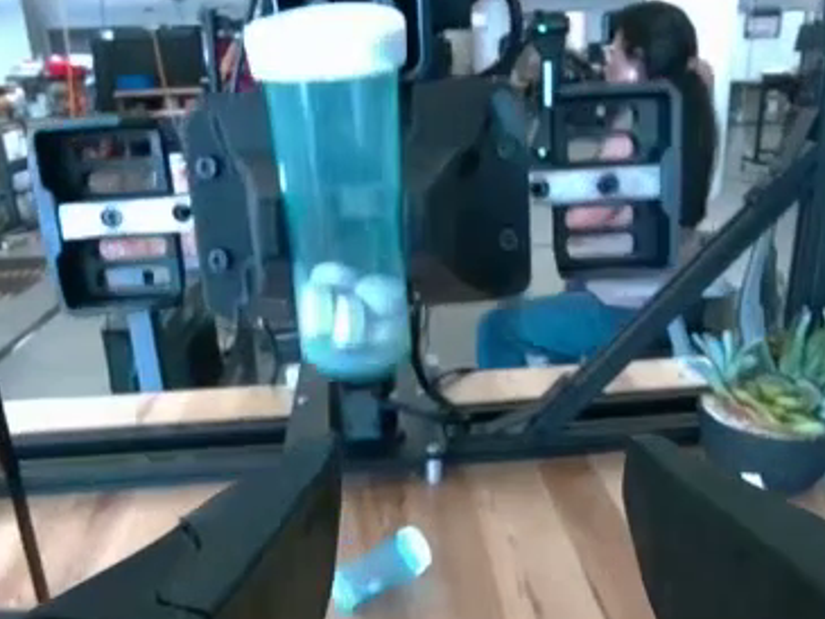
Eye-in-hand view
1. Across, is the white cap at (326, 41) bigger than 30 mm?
no
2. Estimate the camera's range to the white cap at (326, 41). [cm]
It's roughly 11.7 cm from the lens.
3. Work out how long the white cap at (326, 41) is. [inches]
My estimate is 1.0 in.
